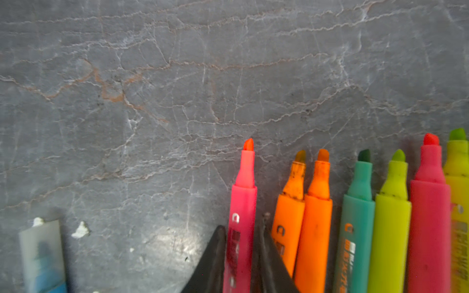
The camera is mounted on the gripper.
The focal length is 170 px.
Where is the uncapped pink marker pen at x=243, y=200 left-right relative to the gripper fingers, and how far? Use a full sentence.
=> I need to move sideways to line up with the uncapped pink marker pen at x=243, y=200, and the move is 0.3 cm right.
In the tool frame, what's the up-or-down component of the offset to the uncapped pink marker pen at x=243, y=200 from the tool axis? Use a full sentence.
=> In the gripper frame, the vertical correction needed to align with the uncapped pink marker pen at x=243, y=200 is 2.0 cm up.
